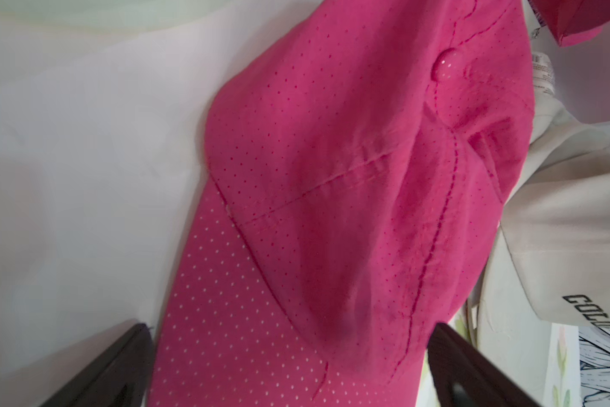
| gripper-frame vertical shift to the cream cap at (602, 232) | down: 3.6 centimetres |
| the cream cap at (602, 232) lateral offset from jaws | right: 22.0 centimetres |
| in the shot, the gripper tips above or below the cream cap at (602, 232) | below |
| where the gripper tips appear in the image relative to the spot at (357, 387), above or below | above |
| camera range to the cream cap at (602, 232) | 20.4 centimetres |
